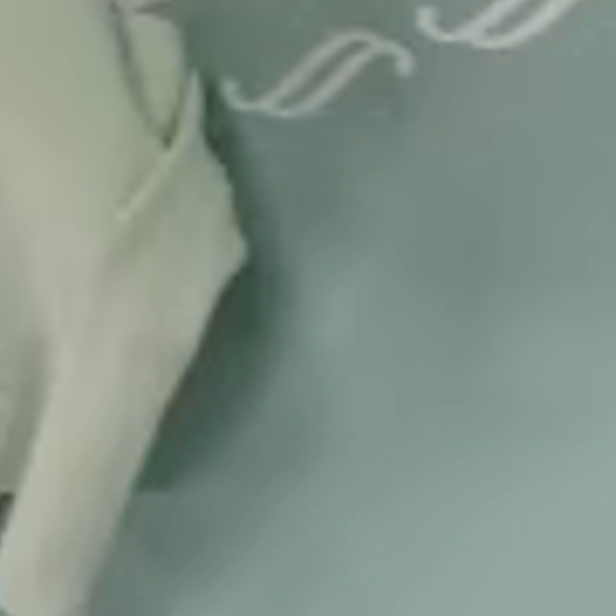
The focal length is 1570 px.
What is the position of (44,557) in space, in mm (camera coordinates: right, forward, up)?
(-46, 270, -44)

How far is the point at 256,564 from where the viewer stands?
0.261m

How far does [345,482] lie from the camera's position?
0.249 m

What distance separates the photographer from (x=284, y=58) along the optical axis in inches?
9.39

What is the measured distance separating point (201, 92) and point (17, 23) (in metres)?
0.034

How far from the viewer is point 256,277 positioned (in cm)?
25.1

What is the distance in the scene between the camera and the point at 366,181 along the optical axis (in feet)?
0.774

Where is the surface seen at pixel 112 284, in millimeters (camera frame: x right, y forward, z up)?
(-32, 254, 4)

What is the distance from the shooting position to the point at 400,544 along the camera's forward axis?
0.804 ft

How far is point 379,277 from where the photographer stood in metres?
0.238

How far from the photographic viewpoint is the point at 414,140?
23.0 cm

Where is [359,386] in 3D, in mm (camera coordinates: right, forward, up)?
(8, 244, -12)

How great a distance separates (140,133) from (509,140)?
6.1 centimetres

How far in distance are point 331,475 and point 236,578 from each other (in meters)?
0.028

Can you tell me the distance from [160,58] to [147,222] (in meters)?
0.026

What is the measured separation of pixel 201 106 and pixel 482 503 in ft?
0.248

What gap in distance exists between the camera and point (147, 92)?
25.2 centimetres
